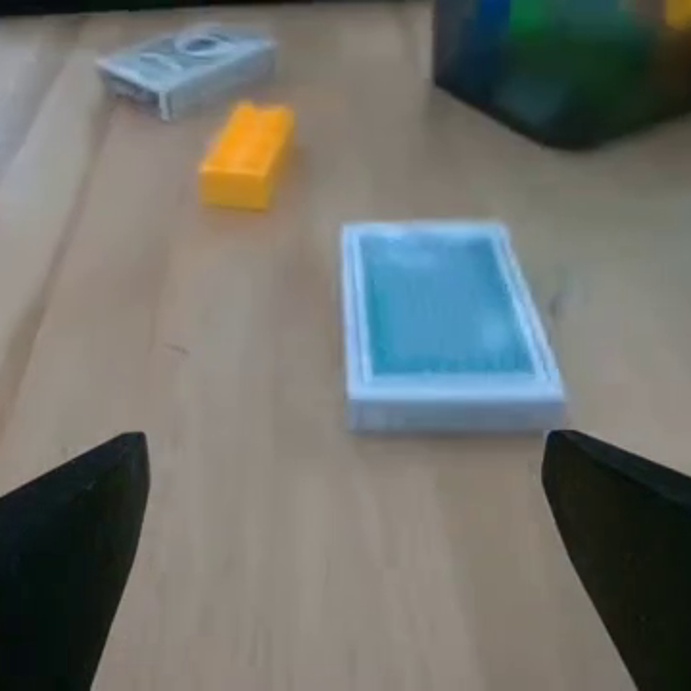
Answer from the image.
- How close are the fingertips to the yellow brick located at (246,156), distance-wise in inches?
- 8.4in
